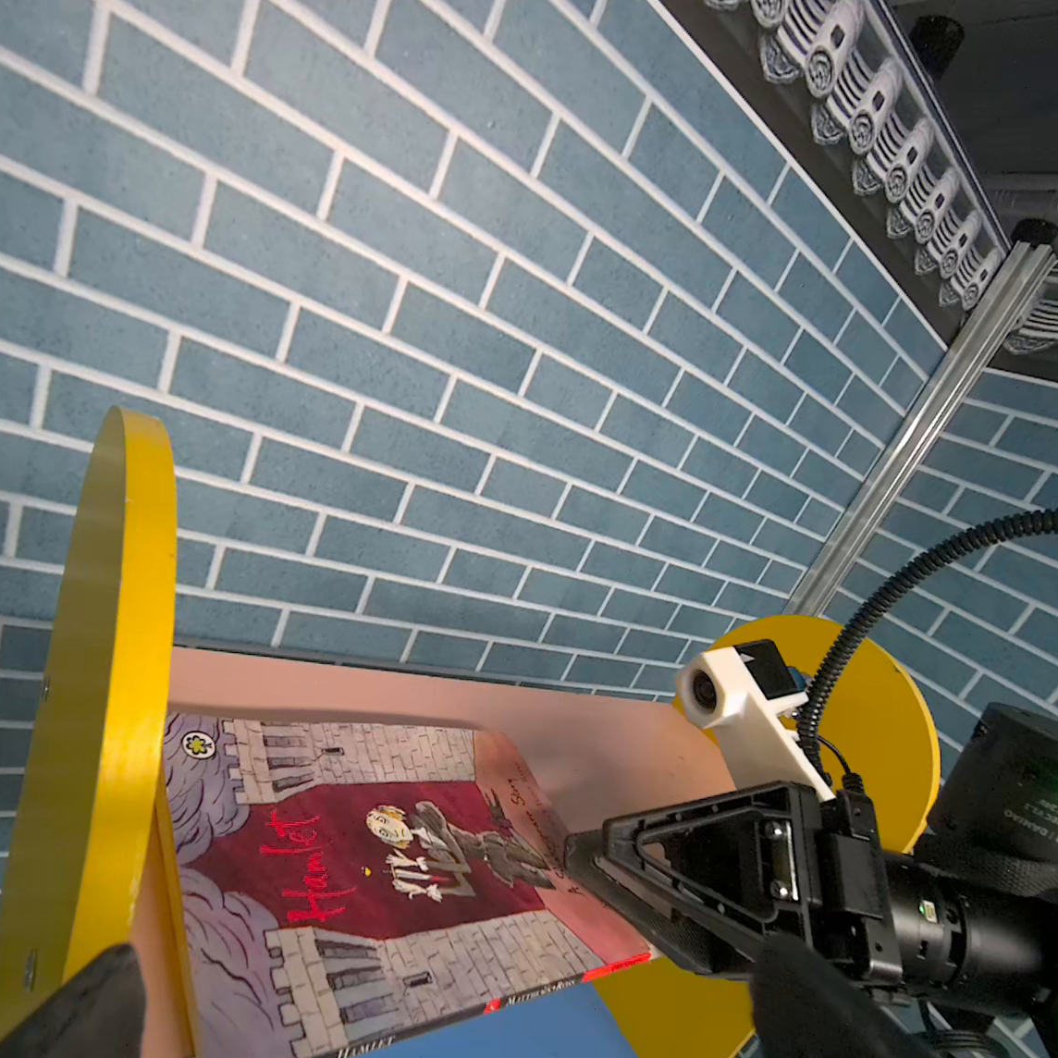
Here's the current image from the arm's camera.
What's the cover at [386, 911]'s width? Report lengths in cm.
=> roughly 12.6 cm
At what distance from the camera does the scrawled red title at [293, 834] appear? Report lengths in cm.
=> roughly 23.6 cm
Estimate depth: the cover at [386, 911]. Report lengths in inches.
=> roughly 9.0 in
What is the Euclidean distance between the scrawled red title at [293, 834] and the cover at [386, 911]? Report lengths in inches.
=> roughly 1.7 in
